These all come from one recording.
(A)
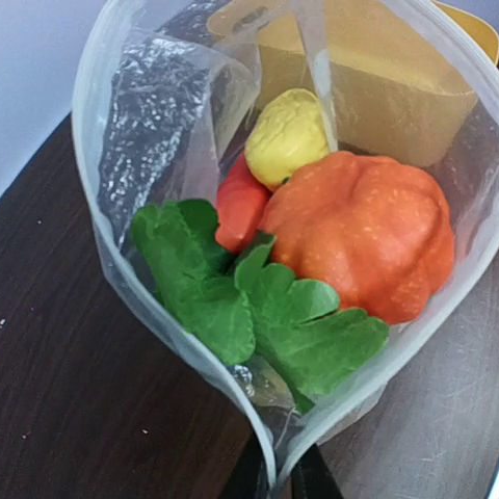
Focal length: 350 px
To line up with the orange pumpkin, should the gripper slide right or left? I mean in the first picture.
right

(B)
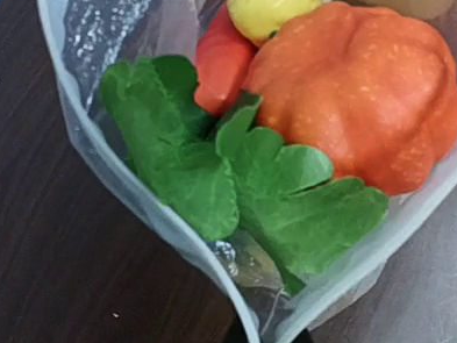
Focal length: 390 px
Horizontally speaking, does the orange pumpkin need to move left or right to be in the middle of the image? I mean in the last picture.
left

